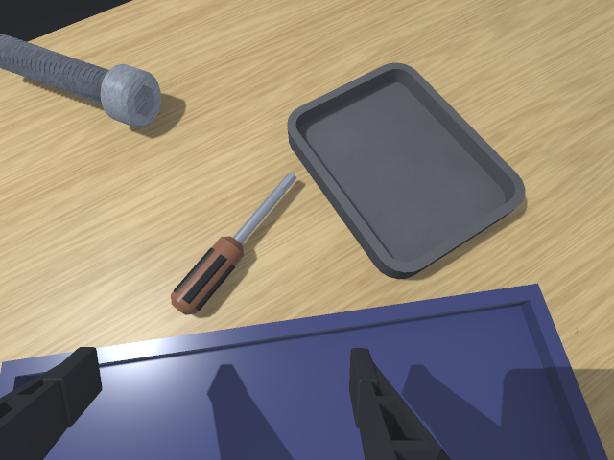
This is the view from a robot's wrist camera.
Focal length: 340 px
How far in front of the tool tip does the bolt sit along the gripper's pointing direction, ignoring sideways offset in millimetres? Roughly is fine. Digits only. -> 111
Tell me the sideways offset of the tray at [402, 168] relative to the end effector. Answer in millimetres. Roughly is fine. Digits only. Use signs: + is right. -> 77
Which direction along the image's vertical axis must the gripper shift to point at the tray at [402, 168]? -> up
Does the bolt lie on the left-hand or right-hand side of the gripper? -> left
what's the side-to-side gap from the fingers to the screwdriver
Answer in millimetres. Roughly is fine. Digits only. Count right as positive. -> -14
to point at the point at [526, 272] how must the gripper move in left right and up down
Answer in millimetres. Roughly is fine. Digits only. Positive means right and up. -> 132, 6
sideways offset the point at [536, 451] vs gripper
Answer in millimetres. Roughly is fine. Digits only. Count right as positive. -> 117
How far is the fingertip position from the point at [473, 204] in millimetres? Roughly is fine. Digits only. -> 144
